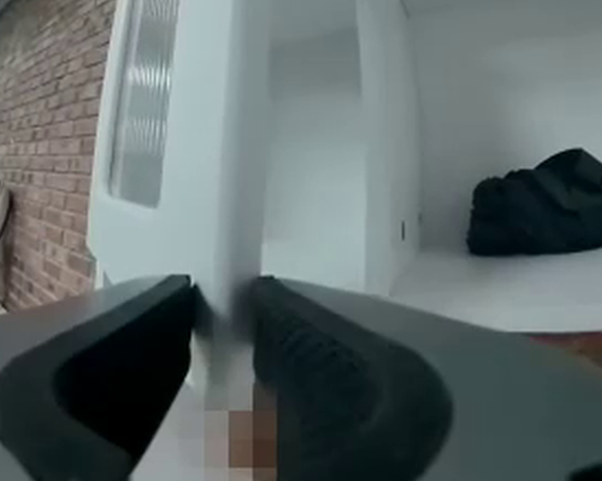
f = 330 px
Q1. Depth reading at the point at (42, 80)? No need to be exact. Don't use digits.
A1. Thirty-eight inches

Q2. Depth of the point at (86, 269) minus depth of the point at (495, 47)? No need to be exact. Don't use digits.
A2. Twenty inches

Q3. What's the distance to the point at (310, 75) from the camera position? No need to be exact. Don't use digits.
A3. Eighteen inches

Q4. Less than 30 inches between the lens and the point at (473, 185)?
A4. Yes

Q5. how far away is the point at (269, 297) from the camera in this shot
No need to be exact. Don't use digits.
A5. Four inches

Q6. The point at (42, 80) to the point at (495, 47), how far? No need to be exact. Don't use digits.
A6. Fifty-eight inches

